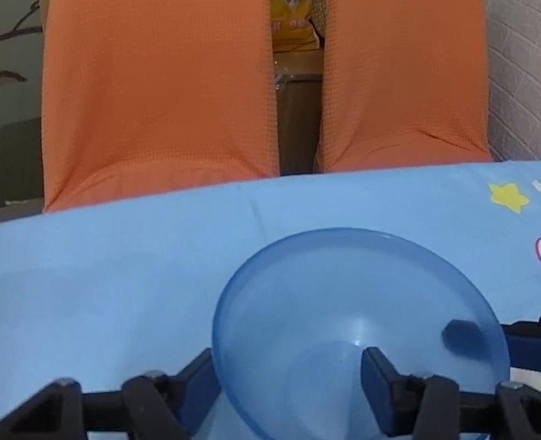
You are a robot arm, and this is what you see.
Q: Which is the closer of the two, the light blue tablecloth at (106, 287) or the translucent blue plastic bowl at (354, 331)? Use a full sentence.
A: For the light blue tablecloth at (106, 287) versus the translucent blue plastic bowl at (354, 331), closer to the camera is the translucent blue plastic bowl.
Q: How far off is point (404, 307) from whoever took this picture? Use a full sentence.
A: The distance from the camera to point (404, 307) comes out to 15.1 cm.
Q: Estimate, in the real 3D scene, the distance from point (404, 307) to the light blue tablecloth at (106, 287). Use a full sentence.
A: Point (404, 307) and the light blue tablecloth at (106, 287) are 15.0 cm apart.
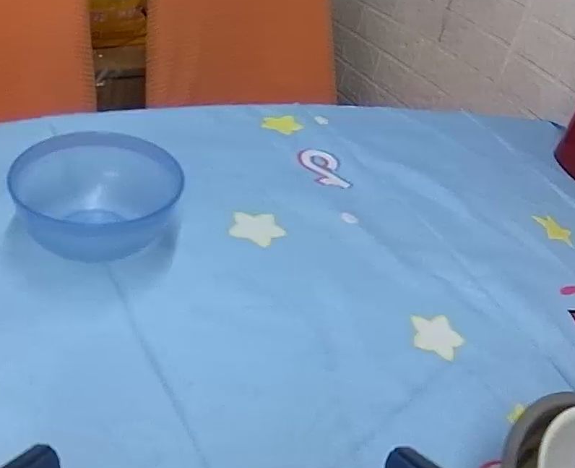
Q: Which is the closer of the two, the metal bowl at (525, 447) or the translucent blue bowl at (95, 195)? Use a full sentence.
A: For the metal bowl at (525, 447) versus the translucent blue bowl at (95, 195), closer to the camera is the metal bowl.
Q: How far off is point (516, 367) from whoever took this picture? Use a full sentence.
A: The distance from the camera to point (516, 367) comes out to 31.7 cm.
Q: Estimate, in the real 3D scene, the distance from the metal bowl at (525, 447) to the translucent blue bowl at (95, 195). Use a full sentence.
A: The metal bowl at (525, 447) and the translucent blue bowl at (95, 195) are 28.7 cm apart.
